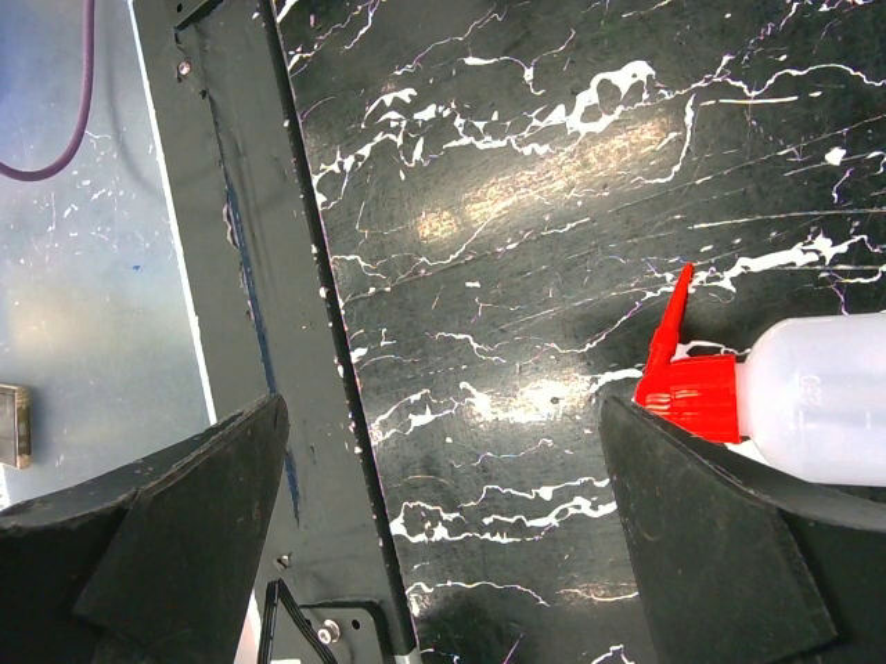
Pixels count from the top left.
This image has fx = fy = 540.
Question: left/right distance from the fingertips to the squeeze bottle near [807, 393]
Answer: Should be 121mm right.

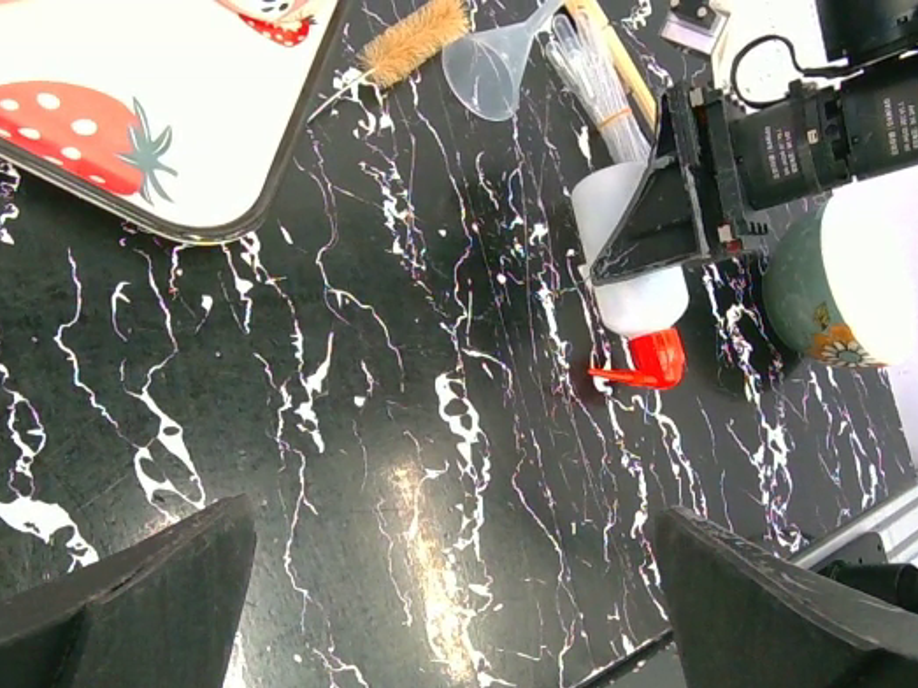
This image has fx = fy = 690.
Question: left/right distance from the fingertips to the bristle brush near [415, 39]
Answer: Should be 31mm left.

